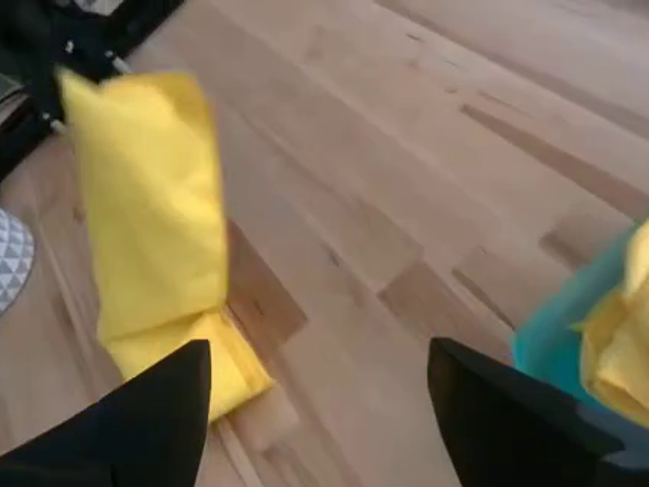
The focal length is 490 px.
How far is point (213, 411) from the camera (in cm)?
31.9
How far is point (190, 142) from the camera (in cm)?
26.7
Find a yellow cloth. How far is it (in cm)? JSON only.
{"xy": [139, 120], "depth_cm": 25.2}
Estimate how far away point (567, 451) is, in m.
0.062
